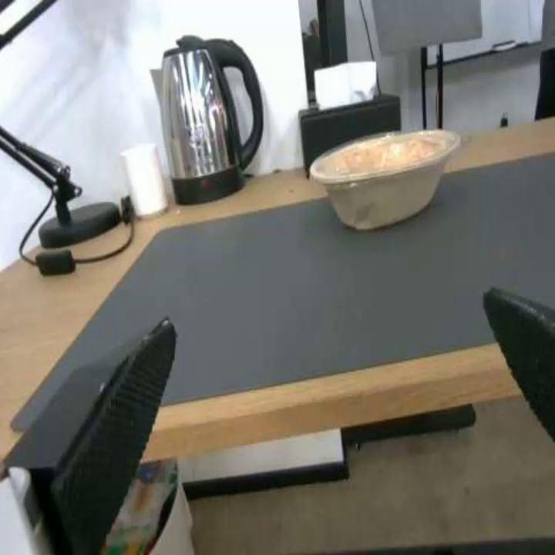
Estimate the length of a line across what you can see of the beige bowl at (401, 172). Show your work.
Real size: about 15.7 cm
Edge pixels: (329, 198), (455, 153)
Apparent size = sqrt((455 - 329)^2 + (198 - 153)^2) = 134 px
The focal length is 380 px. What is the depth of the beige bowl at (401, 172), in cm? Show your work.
Distance = focal length * real size / apparent size = 380 * 15.7 / 134 = 44.5 cm
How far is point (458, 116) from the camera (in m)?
2.689
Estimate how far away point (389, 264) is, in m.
0.392
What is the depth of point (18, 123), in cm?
81.8
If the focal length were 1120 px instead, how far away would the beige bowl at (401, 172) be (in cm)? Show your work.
Distance = focal length * real size / apparent size = 1120 * 15.7 / 134 = 131.2 cm
